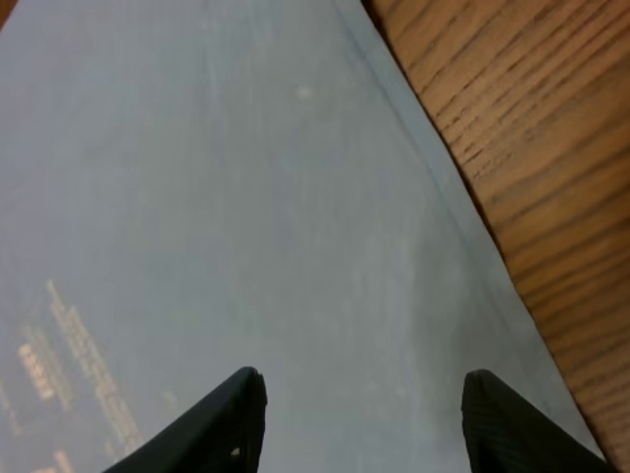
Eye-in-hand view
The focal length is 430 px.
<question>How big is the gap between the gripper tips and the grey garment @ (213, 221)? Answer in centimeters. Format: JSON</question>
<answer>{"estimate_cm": 13.9}</answer>
